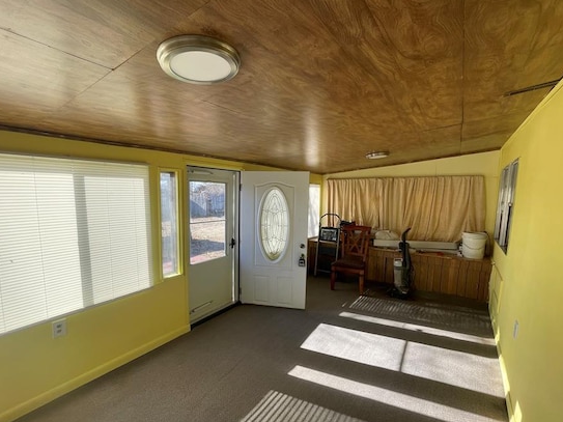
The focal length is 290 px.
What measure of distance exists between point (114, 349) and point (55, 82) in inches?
90.5

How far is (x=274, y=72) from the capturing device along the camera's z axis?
116 centimetres

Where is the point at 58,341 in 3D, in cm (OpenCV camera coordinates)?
(-170, 100, 211)

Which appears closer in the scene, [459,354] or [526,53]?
[526,53]

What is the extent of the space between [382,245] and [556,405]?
383 centimetres

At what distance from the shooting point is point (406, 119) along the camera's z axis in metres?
2.11

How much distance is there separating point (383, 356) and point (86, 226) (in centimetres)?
292

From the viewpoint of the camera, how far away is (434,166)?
5014 mm

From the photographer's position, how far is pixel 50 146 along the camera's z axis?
2024 mm

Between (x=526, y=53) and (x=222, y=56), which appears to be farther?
(x=526, y=53)

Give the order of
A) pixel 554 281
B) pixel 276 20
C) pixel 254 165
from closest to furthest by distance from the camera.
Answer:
1. pixel 276 20
2. pixel 554 281
3. pixel 254 165

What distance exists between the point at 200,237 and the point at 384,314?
8.51 feet

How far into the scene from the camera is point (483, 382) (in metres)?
2.40

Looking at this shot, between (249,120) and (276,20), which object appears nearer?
(276,20)

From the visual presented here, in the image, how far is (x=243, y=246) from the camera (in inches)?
155

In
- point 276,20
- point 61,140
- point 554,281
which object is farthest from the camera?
point 61,140

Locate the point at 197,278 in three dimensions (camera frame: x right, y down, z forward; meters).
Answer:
(-1.02, 0.82, 3.42)

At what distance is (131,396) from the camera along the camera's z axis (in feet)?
7.04

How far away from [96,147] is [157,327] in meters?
1.80

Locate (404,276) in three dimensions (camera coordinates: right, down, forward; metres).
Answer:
(1.87, 1.00, 4.32)

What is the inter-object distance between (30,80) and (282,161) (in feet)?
10.3

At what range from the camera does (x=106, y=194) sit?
2.37 meters

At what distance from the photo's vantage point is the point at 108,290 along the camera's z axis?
2.42 metres
